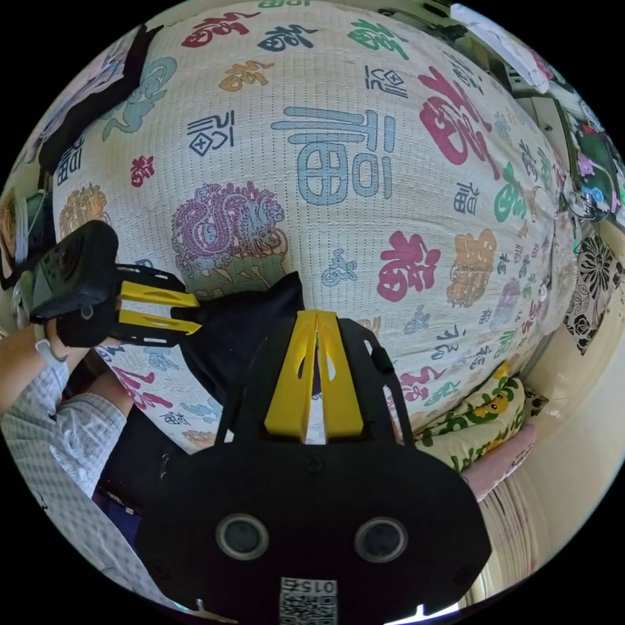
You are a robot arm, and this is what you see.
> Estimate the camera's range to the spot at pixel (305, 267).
30.5 centimetres, roughly.
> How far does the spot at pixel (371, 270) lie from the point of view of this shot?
I'd estimate 32.3 centimetres.
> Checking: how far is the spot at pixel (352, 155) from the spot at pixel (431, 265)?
Around 25.3 centimetres, point to point.
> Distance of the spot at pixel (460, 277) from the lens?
It's 36.4 centimetres away.
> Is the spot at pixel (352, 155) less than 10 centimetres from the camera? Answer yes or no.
no
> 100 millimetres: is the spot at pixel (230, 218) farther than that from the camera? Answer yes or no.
yes
